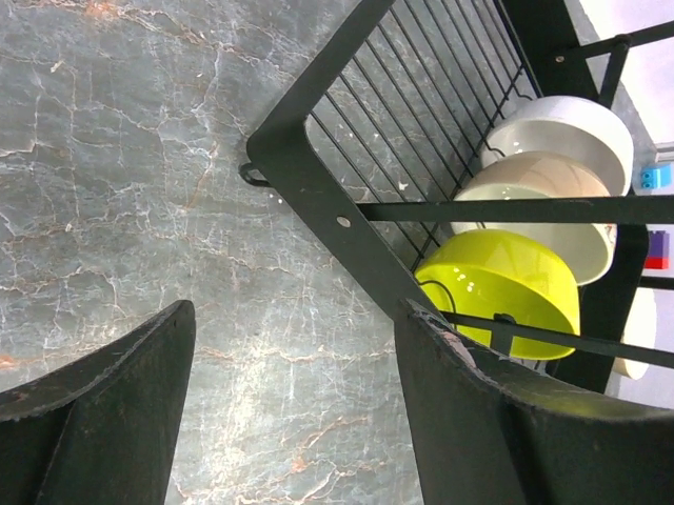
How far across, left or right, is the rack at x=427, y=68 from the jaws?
right by 4.2 inches
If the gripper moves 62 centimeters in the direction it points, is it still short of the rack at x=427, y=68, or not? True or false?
false
